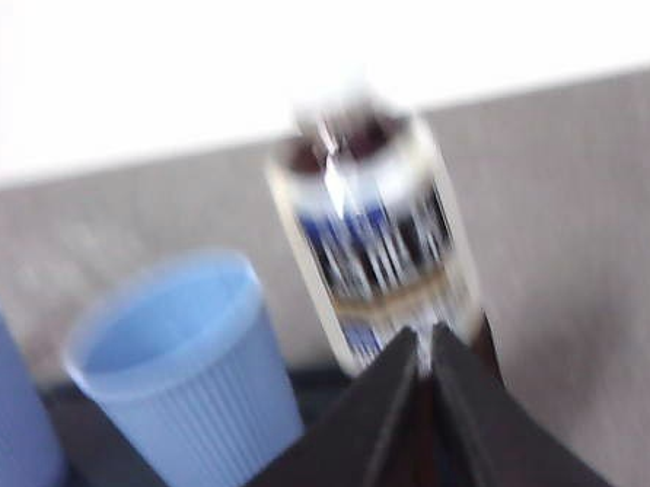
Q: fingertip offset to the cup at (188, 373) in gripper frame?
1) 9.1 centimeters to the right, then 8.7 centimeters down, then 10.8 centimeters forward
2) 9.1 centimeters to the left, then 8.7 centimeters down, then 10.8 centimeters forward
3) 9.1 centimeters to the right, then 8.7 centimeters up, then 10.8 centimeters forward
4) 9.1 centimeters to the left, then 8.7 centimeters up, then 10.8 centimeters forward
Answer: 2
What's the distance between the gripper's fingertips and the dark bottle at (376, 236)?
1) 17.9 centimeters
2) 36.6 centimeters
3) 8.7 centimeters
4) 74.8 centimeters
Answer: 3
